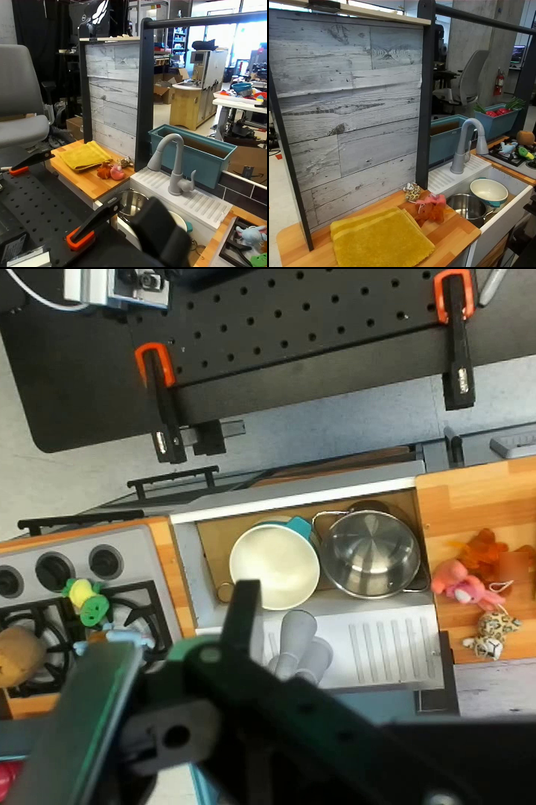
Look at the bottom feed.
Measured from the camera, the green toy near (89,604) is 29.0 in away.
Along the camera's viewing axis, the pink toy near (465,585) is 23.9 in out.
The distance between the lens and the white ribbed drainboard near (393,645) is 27.5 in.
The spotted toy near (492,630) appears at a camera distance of 24.3 in.
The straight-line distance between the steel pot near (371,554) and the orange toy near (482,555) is 6.4 in.
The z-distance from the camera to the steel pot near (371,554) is 28.8 in.
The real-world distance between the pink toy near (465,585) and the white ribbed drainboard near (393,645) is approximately 5.5 in.
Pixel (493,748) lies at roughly 3.4 in from the camera.
